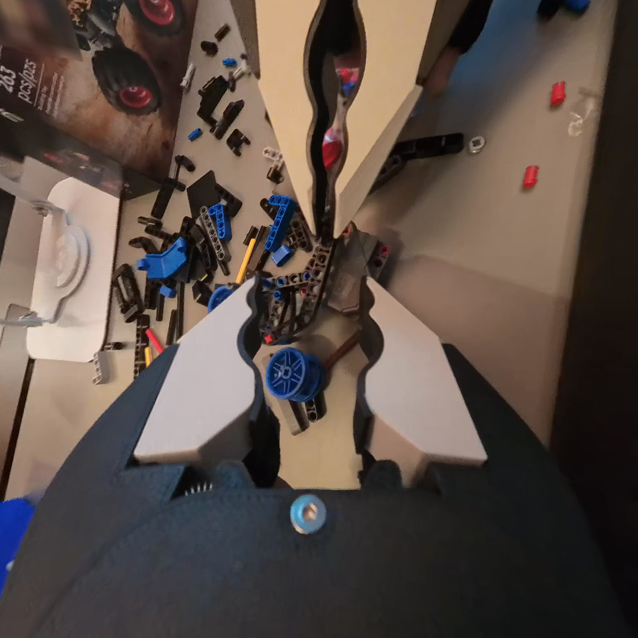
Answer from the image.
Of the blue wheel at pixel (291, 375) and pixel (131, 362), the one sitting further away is pixel (131, 362).
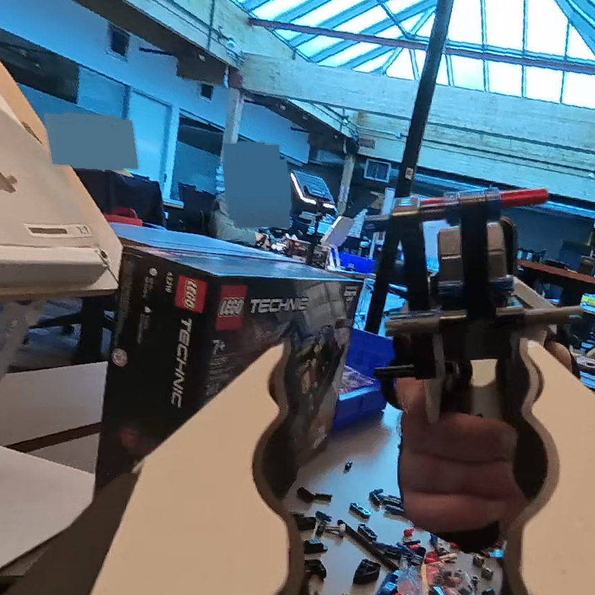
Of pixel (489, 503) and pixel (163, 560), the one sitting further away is pixel (489, 503).
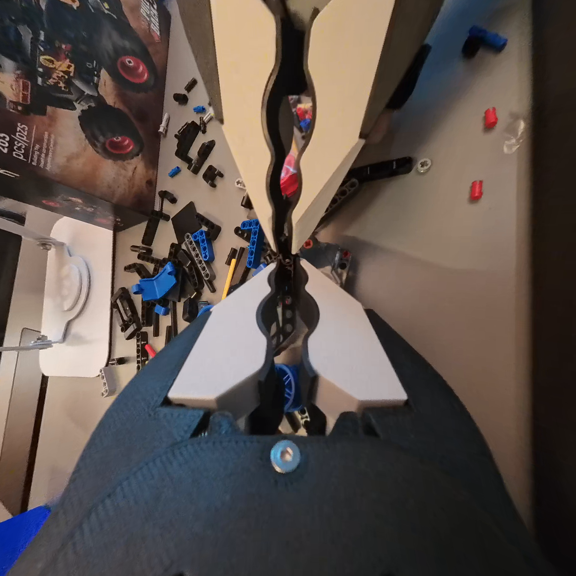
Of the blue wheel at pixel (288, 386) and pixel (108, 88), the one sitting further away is pixel (108, 88).
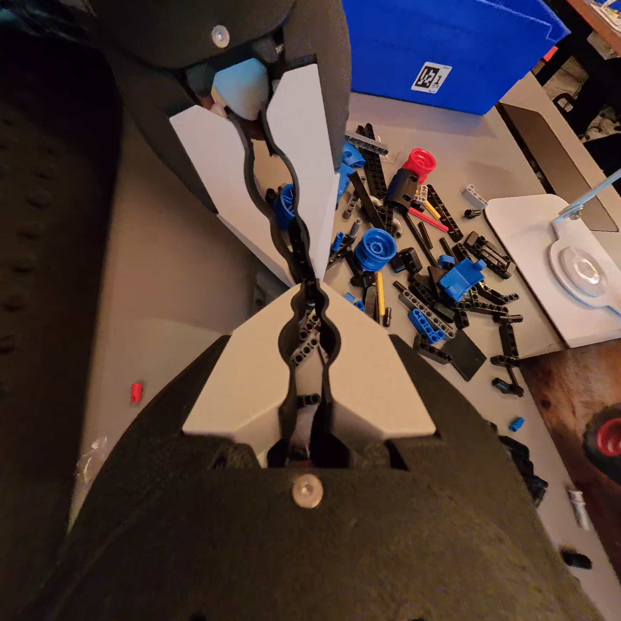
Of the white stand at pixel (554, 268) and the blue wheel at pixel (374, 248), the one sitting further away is the white stand.
